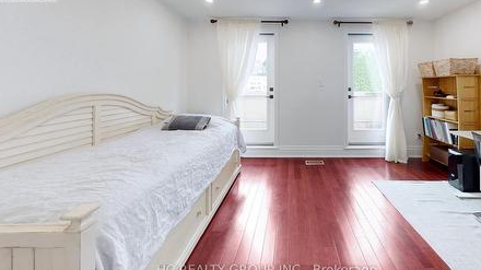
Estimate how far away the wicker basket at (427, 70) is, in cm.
377.2
